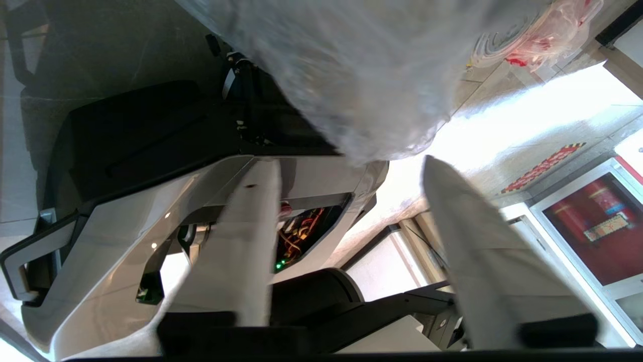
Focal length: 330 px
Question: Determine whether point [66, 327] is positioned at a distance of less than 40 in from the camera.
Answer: Yes

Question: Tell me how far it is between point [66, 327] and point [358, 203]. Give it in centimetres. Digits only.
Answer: 48.4

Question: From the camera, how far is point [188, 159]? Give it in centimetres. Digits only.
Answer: 31.4

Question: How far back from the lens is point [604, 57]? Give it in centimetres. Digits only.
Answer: 116.2

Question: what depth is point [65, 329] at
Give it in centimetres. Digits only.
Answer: 48.6

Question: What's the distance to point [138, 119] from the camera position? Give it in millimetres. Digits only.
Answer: 401

